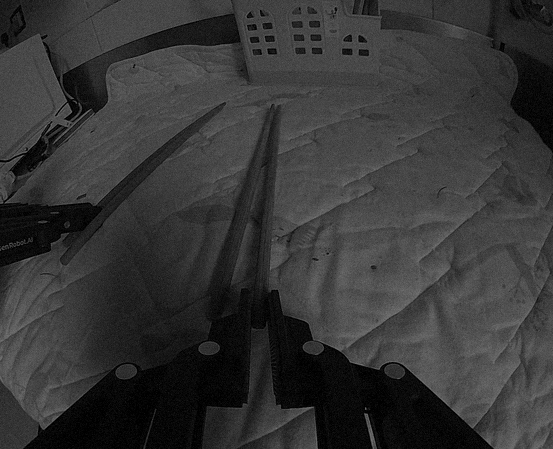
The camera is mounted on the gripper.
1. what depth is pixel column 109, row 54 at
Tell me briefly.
Around 40.3cm.
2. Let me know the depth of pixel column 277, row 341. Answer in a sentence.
It's roughly 8.4cm from the lens.
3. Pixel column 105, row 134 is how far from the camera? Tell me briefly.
Close to 31.1cm.
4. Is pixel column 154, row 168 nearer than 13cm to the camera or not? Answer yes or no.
No
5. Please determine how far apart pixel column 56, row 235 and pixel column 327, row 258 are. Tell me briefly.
About 16.9cm apart.
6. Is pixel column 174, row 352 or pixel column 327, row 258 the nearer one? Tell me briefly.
Closer: pixel column 174, row 352
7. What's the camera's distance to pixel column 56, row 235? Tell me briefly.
Roughly 12.8cm.
